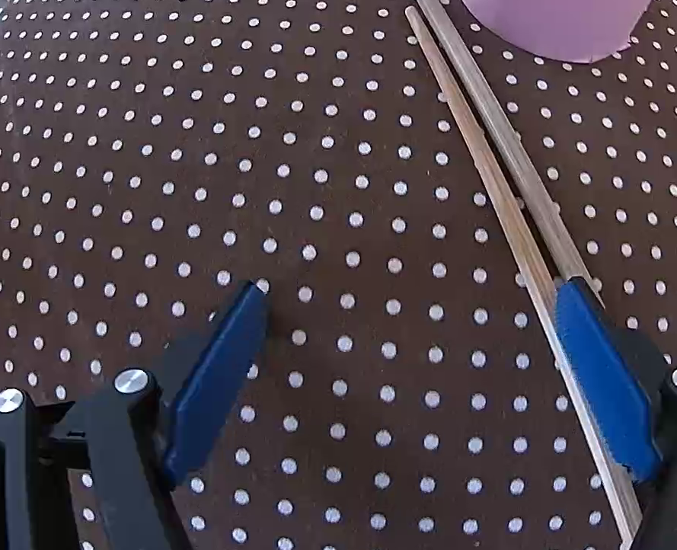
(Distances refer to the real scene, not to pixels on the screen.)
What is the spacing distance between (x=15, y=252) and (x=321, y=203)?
0.344 ft

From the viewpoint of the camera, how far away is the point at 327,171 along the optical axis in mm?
132

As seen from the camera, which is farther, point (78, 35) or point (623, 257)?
point (78, 35)

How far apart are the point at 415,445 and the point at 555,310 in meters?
0.048

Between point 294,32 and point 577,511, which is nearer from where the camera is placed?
point 577,511

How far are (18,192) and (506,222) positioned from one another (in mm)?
160

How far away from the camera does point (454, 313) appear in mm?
119

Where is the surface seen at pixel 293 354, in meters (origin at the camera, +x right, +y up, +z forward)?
(-0.012, -0.020, 0.119)

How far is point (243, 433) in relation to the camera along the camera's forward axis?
0.375 ft

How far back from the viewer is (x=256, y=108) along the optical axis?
13.9 cm

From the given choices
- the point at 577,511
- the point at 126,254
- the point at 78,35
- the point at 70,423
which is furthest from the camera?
the point at 78,35

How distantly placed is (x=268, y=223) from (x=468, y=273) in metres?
0.055

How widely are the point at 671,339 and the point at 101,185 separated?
17.8 centimetres

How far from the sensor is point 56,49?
0.152 m

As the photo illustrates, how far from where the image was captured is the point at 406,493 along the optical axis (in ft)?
0.351

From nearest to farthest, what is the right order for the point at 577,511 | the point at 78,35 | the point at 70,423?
the point at 70,423 → the point at 577,511 → the point at 78,35

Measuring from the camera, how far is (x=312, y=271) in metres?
0.125

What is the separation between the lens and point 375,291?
12.2 centimetres

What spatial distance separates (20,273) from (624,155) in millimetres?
200

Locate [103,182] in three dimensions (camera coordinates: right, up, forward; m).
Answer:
(-0.076, 0.025, 0.136)

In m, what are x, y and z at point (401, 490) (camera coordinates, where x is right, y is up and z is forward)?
(0.013, -0.054, 0.107)

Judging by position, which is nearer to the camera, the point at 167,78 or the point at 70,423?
the point at 70,423

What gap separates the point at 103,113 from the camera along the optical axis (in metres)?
0.144
